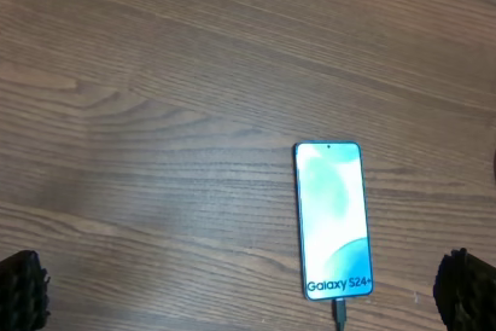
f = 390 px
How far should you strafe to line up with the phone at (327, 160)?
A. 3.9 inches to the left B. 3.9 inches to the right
B.
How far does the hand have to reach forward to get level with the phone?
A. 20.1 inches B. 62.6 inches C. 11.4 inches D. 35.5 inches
C.
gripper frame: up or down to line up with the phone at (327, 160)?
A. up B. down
B.
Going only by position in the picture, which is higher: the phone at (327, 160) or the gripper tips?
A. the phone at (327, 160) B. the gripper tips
A.
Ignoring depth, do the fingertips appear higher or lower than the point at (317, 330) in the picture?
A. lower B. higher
B.
